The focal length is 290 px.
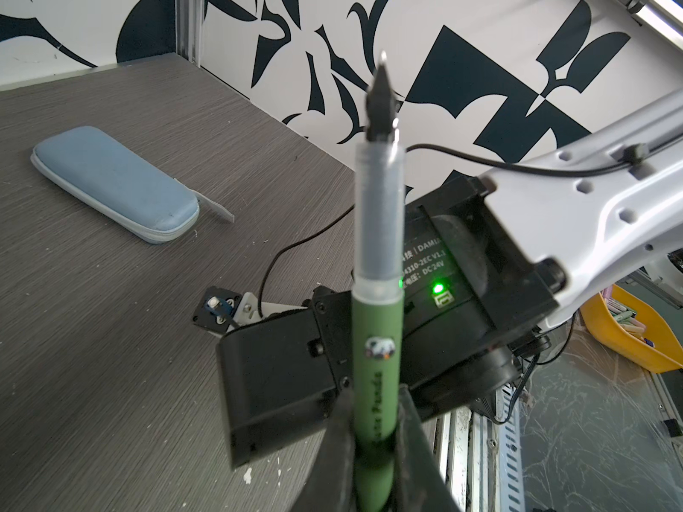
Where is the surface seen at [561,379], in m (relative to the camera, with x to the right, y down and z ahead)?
(0.412, 0.215, 0.500)

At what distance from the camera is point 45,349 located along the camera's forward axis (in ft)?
0.94

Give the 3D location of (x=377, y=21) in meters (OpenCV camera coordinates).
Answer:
(0.068, -0.401, 0.502)

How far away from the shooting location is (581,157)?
11.0 cm

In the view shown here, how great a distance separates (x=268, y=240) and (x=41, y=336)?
23.8 cm

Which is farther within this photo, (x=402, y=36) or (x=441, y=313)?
(x=402, y=36)

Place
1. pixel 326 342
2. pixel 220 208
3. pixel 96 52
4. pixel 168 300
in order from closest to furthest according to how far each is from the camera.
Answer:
pixel 326 342, pixel 168 300, pixel 220 208, pixel 96 52

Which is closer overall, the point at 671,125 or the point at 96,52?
the point at 671,125

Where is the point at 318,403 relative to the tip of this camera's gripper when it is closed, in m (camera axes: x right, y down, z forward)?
(-0.019, 0.018, 0.045)

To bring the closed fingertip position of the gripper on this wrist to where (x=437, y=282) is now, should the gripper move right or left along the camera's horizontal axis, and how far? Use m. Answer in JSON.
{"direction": "right", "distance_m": 0.030}

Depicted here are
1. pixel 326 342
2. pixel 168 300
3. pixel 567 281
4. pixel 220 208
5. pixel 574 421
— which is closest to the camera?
pixel 567 281

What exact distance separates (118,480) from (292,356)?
0.23 metres

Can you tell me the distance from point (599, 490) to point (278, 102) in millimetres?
889

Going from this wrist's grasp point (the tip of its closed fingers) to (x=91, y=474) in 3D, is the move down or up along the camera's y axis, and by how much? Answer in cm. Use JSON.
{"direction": "down", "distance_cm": 11.2}

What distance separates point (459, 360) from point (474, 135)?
572 mm

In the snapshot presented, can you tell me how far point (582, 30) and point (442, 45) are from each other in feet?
0.71

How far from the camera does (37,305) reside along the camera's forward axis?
0.990 ft

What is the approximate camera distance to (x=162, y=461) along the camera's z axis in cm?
27.0

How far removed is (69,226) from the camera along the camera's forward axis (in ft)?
1.15

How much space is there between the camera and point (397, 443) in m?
0.06

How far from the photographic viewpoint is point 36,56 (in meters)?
0.46

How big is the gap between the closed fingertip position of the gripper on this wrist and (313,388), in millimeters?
38

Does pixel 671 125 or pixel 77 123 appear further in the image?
pixel 77 123

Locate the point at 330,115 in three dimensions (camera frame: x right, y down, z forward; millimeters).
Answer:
(-21, -298, 644)

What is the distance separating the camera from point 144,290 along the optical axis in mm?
341

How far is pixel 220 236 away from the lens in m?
0.41
